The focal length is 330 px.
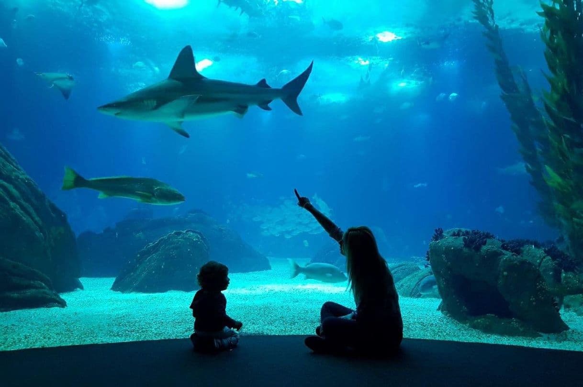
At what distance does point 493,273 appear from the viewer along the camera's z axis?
5.28 metres

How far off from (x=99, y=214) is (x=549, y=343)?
4855 centimetres

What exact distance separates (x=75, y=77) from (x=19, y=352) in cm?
3548

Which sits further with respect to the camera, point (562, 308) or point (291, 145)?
point (291, 145)

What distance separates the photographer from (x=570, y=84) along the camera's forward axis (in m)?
8.57

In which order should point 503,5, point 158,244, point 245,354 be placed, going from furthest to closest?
point 503,5
point 158,244
point 245,354

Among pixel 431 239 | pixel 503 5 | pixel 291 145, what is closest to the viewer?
pixel 431 239

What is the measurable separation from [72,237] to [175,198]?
8279mm

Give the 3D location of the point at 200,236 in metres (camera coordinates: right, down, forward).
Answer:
(-3.39, 1.58, 12.21)

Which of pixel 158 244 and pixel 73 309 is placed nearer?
pixel 73 309

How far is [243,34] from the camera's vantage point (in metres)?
23.0

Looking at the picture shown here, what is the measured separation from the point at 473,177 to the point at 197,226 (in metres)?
35.0

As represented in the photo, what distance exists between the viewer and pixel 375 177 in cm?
4250

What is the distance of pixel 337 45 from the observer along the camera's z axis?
24.2 meters

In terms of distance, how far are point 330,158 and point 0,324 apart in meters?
41.4

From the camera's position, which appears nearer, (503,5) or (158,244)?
(158,244)

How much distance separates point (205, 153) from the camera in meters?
42.8

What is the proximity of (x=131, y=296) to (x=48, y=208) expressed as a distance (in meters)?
4.12

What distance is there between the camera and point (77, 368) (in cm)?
287

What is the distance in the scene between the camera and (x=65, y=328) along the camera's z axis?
15.5 ft

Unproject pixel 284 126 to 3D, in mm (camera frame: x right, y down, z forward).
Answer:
(-874, -8435, 41312)

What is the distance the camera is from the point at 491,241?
5.74 m

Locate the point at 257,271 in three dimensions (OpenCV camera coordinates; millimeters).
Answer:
(-1772, 4097, 17234)
